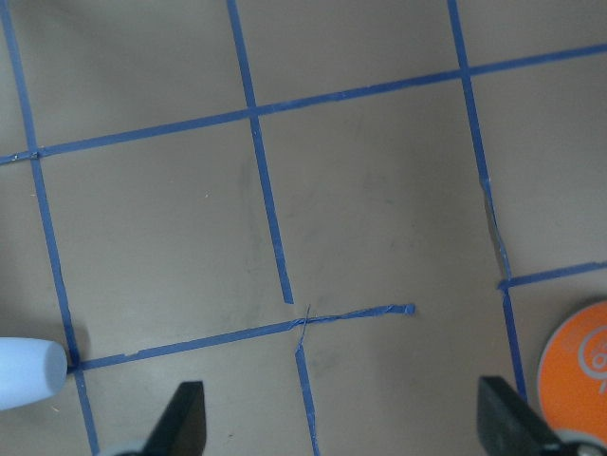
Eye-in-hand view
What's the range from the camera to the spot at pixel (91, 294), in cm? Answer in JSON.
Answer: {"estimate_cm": 48.7}
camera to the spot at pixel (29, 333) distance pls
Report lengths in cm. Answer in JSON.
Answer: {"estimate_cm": 48.7}
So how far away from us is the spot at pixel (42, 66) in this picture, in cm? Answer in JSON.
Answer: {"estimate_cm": 48.3}
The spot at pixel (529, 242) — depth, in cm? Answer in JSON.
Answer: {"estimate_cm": 48.9}
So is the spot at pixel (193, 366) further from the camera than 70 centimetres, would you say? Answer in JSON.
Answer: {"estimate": false}
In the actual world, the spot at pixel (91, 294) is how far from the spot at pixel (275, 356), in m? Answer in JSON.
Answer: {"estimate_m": 0.215}
